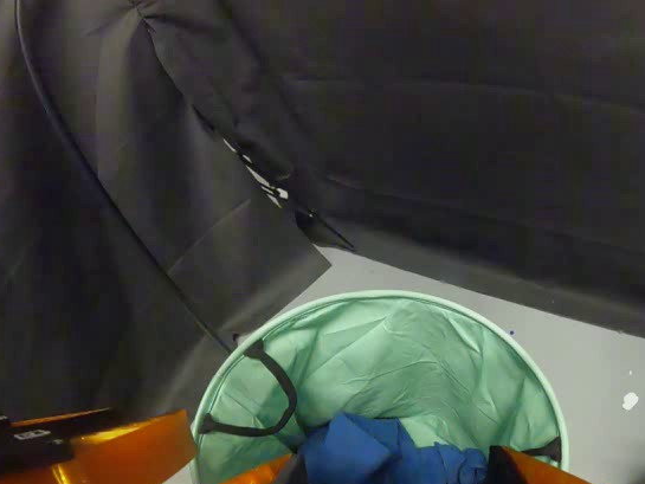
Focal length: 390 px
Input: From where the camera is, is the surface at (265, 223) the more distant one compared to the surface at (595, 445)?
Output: yes
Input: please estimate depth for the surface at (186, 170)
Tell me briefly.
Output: Somewhere near 93.5 centimeters.
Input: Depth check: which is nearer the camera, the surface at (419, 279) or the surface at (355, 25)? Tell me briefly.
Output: The closer one is the surface at (355, 25).
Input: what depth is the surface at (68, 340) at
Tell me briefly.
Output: 86.4 centimeters or so.
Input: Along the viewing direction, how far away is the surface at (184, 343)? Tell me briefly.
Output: I'd estimate 101.2 centimeters.
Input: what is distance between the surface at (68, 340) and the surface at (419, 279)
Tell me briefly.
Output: Close to 99.5 centimeters.
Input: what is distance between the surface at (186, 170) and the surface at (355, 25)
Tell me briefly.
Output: Approximately 56.8 centimeters.
